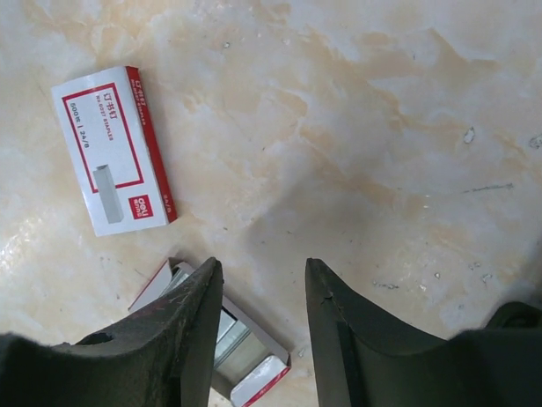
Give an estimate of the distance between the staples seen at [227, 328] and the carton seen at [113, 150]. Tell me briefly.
roughly 3.7 inches
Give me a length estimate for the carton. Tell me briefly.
Best guess, 2.7 inches.
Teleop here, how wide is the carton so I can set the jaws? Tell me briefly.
Approximately 1.6 inches.
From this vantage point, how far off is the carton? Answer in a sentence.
That's 6.4 inches.
